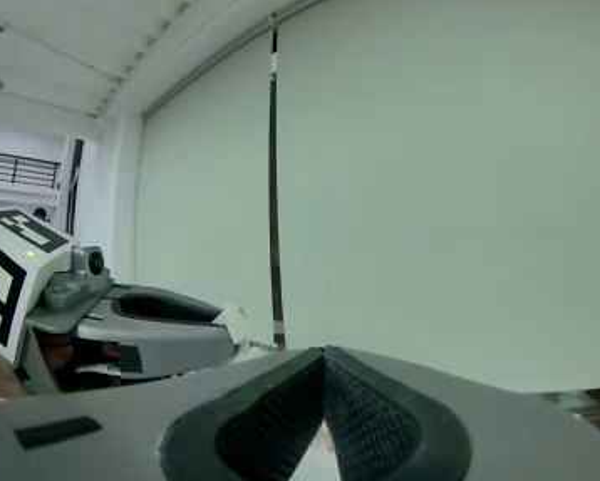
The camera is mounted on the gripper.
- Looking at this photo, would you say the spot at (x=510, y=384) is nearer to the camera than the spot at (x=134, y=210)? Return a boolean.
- True
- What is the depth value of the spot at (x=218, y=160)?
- Roughly 153 cm
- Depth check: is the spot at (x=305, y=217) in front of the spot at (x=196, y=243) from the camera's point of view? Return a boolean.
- True
